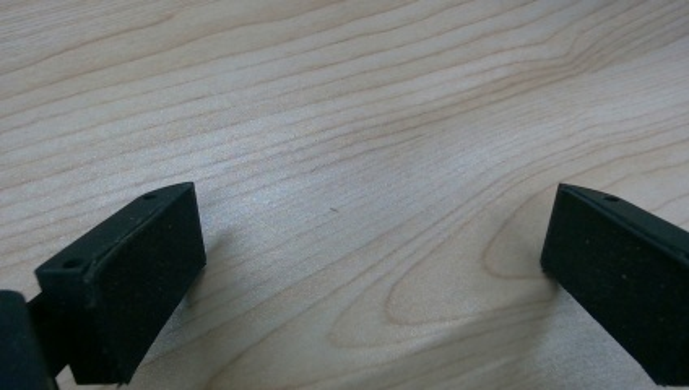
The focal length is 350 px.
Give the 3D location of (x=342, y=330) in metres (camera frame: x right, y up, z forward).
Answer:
(-0.001, -0.034, 0.089)

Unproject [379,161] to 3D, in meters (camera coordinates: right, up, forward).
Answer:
(0.011, 0.010, 0.109)

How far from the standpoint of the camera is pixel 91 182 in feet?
0.344

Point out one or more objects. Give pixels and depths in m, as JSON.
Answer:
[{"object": "table", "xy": [342, 122], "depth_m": 0.114}]

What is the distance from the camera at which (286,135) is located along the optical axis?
112mm

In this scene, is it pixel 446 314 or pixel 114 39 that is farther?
pixel 114 39

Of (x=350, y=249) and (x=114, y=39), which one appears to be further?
(x=114, y=39)

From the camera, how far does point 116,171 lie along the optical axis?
10.7cm

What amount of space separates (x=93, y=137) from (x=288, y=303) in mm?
83

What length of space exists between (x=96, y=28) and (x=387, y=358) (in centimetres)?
15.2

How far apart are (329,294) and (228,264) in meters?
0.029

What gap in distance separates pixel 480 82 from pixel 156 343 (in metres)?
0.126

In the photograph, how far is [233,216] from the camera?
0.101 metres

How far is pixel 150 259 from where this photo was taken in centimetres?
6.5

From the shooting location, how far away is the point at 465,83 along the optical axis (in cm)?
12.1

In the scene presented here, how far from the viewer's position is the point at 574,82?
0.122 m

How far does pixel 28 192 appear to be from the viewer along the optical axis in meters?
0.103

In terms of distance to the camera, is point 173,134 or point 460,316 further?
point 173,134
